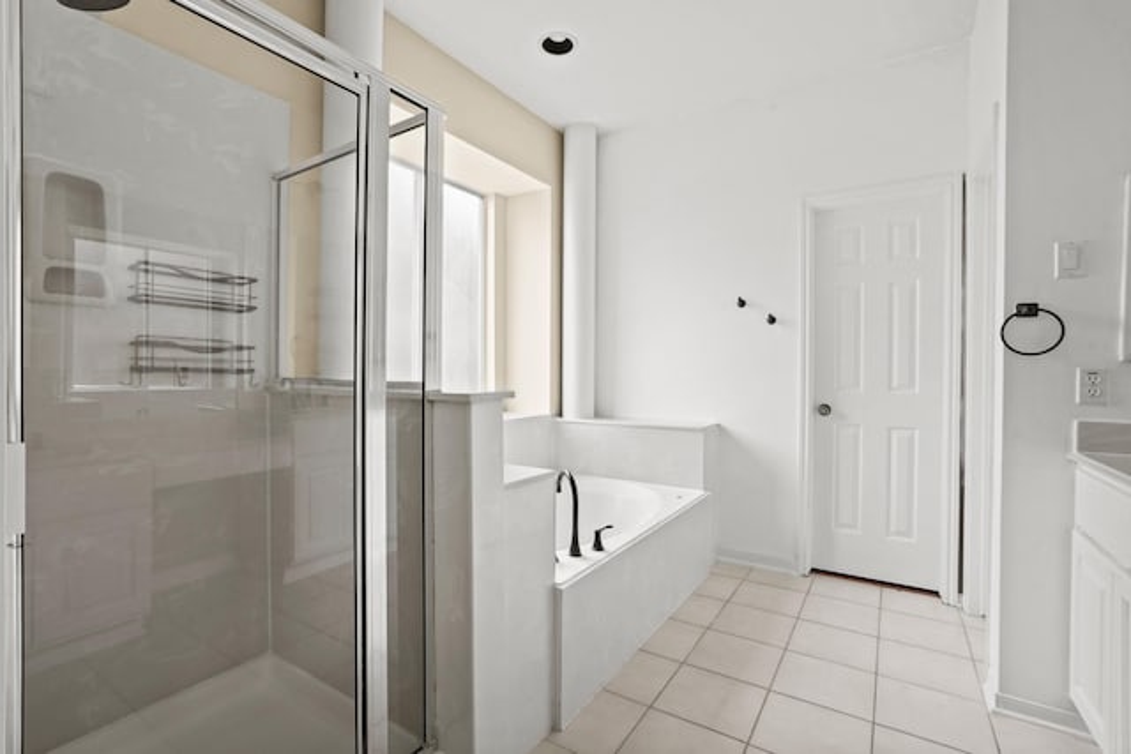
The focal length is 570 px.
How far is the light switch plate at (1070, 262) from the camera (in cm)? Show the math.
Edge pixels: (1068, 241), (1068, 279)
True span ~ 11.8 cm
Span in pixels = 279 - 241 = 38 px
Distance from the camera = focal length * true span / span in pixels = 570 * 11.8 / 38 = 177.0 cm
